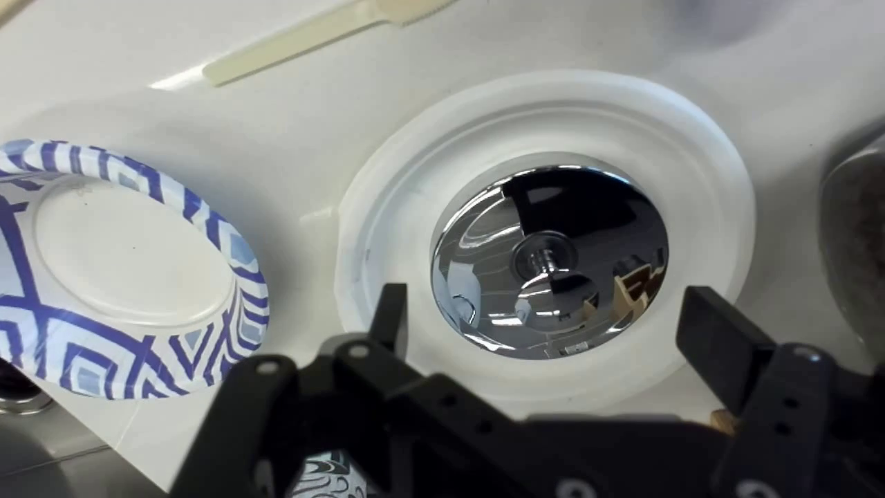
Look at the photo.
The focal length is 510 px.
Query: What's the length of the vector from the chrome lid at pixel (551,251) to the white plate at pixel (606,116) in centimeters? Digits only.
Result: 7.9
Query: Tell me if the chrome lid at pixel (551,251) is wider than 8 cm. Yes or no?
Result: Yes.
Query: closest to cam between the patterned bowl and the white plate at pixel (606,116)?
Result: white plate
